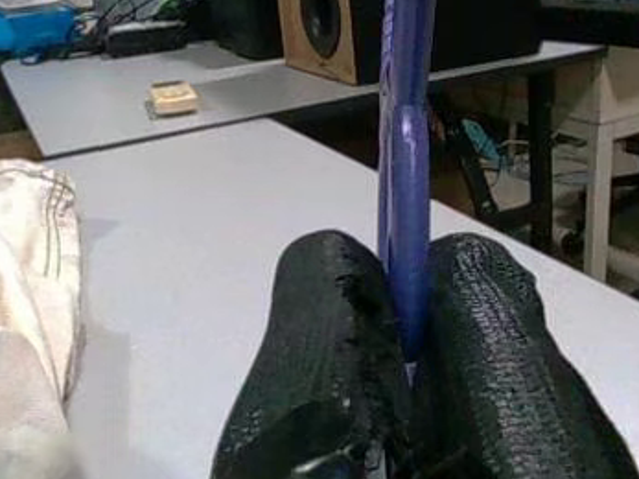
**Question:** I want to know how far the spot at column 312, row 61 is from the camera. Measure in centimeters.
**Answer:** 96.2 centimeters

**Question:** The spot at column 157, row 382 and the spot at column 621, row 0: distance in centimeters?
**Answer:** 91.7 centimeters

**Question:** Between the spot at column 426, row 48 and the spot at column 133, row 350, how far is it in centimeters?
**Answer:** 31.1 centimeters

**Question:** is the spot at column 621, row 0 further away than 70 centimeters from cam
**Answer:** yes

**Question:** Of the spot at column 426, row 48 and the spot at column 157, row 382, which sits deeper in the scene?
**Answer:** the spot at column 157, row 382

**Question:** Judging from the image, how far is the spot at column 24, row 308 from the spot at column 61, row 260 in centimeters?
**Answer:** 15.0 centimeters

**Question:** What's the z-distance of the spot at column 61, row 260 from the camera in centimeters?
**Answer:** 45.2 centimeters

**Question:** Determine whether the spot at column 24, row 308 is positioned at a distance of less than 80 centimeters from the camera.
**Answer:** yes

